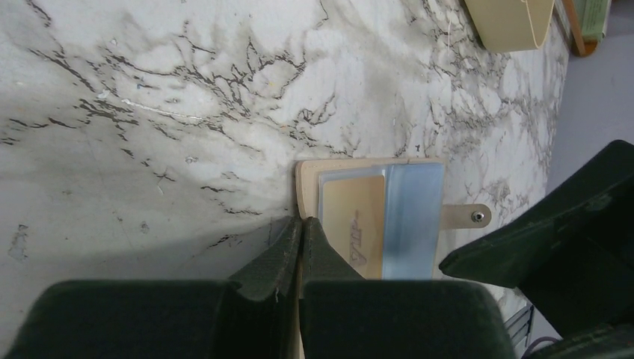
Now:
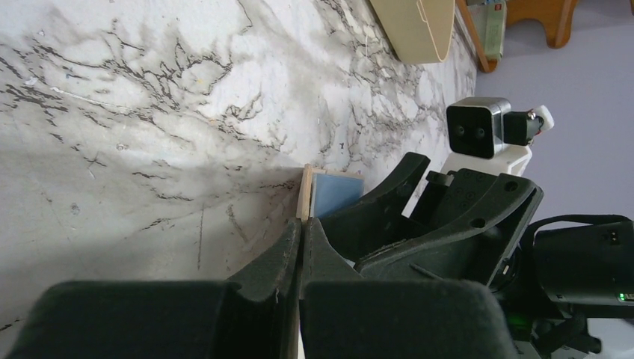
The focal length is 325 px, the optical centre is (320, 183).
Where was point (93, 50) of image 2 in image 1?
[164, 56]
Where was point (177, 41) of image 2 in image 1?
[249, 41]
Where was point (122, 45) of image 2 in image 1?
[193, 49]
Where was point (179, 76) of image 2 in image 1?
[251, 80]
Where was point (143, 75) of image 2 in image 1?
[214, 81]
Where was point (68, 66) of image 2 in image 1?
[139, 75]
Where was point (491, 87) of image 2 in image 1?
[586, 73]
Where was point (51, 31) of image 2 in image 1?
[123, 38]
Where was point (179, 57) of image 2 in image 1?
[251, 58]
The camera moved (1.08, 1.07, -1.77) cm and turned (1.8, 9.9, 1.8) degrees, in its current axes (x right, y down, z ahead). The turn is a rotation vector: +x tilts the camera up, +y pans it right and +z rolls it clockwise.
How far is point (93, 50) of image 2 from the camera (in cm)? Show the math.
In image 1: (164, 56)
Lens distortion: small
Without the rotation = (164, 56) rotated by (-1.8, -9.9, -1.8) degrees = (86, 61)
Shift in y = 61 - 50 = 11 px
Pixels from centre = 61 - 183 = -122 px
Depth = (focal length × move down - pixels from centre × move ahead) / shift = (325 × 1.07 - (-122) × (-1.77)) / 11 = (347.75 - 215.94) / 11 = 131.81 / 11 = 12.0 cm
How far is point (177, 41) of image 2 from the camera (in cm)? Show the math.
In image 1: (249, 41)
Lens distortion: small
Without the rotation = (249, 41) rotated by (-1.8, -9.9, -1.8) degrees = (184, 49)
Shift in y = 49 - 41 = 8 px, too small to triangulate
Depth by eye ≈ 13.5 cm
